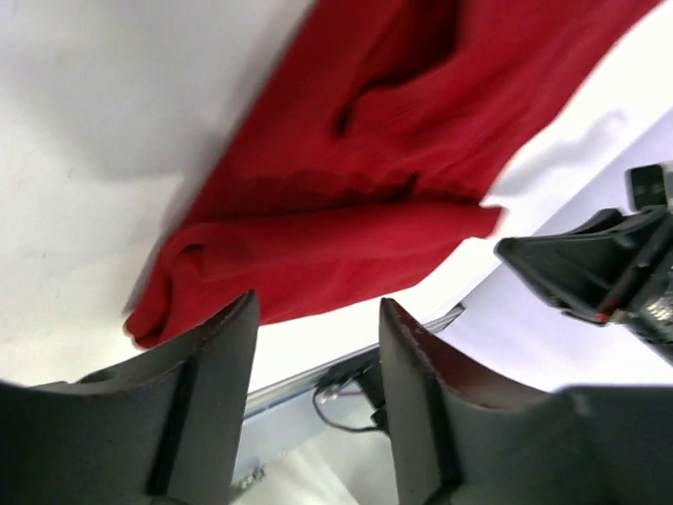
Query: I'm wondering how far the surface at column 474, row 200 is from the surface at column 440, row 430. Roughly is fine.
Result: 296mm
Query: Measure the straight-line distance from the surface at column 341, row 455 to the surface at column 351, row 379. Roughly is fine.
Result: 725mm
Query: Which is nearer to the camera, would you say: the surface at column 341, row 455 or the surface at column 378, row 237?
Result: The surface at column 378, row 237
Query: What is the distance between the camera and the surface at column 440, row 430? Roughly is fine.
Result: 60mm
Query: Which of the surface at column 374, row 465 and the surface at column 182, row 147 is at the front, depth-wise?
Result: The surface at column 182, row 147
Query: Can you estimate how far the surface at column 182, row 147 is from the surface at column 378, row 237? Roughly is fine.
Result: 116mm
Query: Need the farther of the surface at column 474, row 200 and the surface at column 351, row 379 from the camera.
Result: The surface at column 351, row 379
